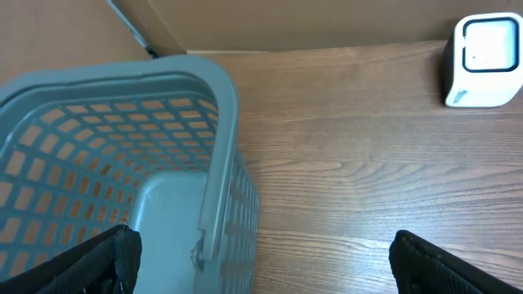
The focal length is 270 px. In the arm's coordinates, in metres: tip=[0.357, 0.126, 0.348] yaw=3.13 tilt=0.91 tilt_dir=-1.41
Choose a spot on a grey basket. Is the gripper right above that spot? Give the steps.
Grey basket: at (113, 134)
Going straight down, the gripper lands at: (310, 263)
Gap right in the image ~ -0.253 m
Gap up in the image ~ 0.162 m
Image right, in the arm's axes = (cos(yaw), sin(yaw)) = (cos(3.13), sin(3.13)) = (-1.000, 0.012)
Image up, in the arm's axes = (-sin(yaw), cos(yaw)) = (-0.012, -1.000)
Move = gap right * image right + gap up * image up = -0.253 * (-1.000, 0.012) + 0.162 * (-0.012, -1.000) = (0.251, -0.165) m
Target = tip + move = (0.357, 0.126) + (0.251, -0.165) = (0.608, -0.039) m
Length of the move = sqrt(0.251**2 + (-0.165)**2) = 0.300 m
Lined up (within 0.02 m)? 0.300 >= 0.02, so no
